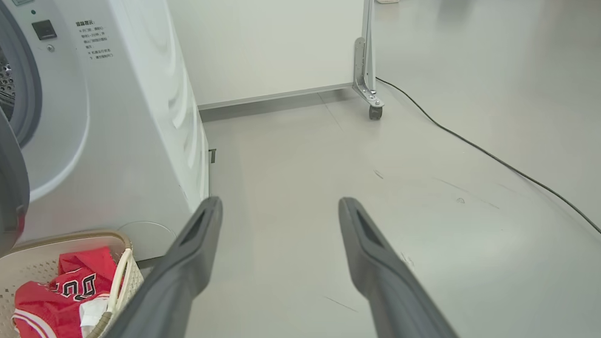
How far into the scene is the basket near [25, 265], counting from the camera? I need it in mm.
466
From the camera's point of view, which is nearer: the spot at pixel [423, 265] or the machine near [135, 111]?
machine near [135, 111]
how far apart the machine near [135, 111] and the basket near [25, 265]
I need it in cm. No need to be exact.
38
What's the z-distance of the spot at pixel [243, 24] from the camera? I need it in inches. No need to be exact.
38
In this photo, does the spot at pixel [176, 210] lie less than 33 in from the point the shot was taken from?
yes
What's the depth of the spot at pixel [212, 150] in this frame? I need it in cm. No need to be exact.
99
